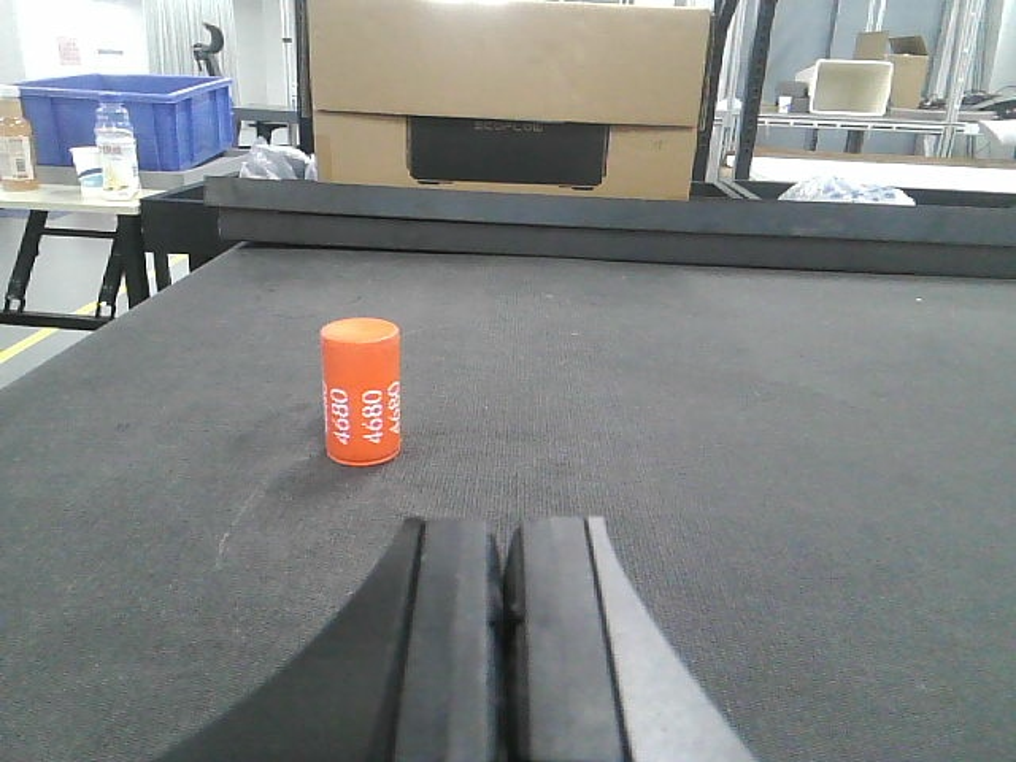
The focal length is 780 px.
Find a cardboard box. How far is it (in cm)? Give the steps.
Pixel: (505, 96)
Endpoints: (313, 87), (701, 104)
Span in pixels = √((701 - 313)² + (104 - 87)²) = 388 px
True span ≈ 46.5 cm
Depth = focal length · true span / span in pixels = 780 · 46.5 / 388 = 93.5 cm
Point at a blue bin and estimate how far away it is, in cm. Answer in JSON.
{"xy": [170, 124], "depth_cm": 151.4}
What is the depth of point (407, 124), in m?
0.940
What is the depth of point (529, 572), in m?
0.094
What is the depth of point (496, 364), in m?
0.625
